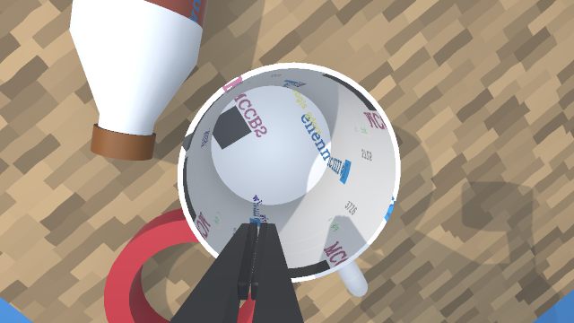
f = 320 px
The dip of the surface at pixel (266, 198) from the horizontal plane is 0 degrees.
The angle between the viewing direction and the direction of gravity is 13 degrees.
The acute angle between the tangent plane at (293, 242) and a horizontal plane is 89 degrees.
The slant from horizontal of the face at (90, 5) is 27 degrees.
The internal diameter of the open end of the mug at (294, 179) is 8.3 centimetres.
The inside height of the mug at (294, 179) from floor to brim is 8.8 centimetres.
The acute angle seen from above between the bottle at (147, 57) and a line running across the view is 77 degrees.
